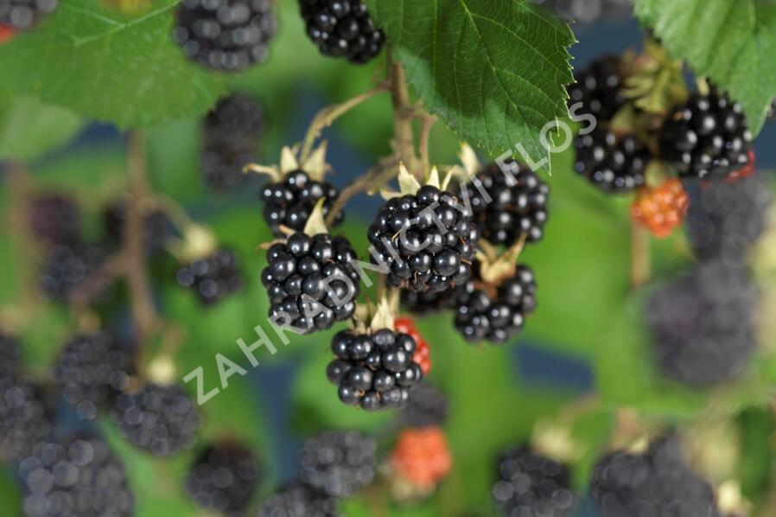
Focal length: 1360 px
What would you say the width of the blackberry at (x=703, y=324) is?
2.0 centimeters.
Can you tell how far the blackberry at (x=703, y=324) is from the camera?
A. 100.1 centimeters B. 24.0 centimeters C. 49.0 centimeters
B. 24.0 centimeters
